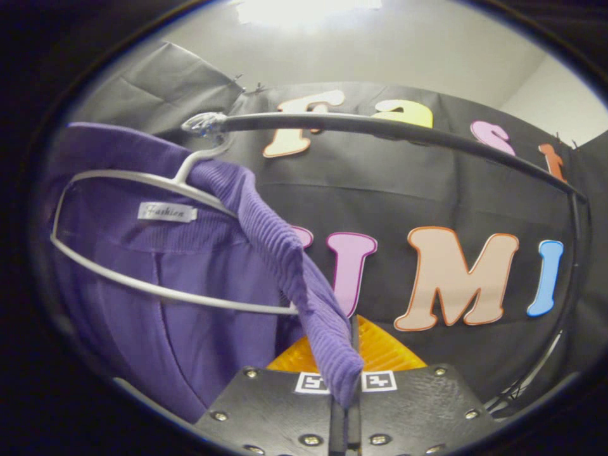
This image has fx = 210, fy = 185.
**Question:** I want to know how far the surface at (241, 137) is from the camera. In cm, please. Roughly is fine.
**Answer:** 67 centimetres.

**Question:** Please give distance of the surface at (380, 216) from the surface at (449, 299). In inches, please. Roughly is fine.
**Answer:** 11 inches.

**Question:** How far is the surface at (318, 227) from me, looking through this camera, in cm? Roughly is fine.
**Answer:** 49 centimetres.

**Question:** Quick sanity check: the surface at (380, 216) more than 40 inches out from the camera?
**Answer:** No.

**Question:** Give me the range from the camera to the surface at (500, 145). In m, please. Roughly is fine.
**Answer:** 0.40 metres.

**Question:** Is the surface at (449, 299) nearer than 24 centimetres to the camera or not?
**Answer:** No.

